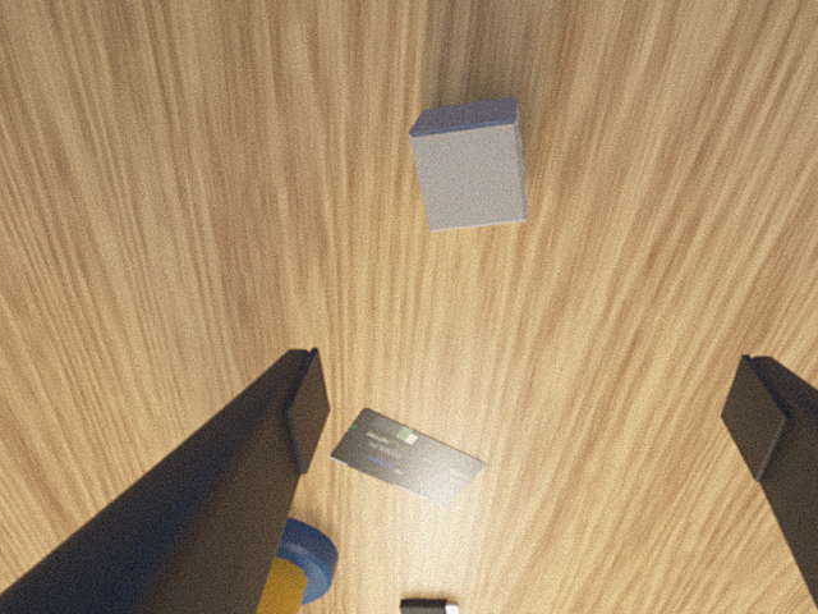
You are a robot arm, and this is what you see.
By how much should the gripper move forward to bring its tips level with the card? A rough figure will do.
0.14 m.
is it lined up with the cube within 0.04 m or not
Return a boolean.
True
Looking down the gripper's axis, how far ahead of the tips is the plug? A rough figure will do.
0.13 m.
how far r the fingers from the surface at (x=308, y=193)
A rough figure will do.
0.16 m.
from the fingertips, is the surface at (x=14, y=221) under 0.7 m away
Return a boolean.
True
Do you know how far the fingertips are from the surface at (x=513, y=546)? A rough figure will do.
0.30 m.
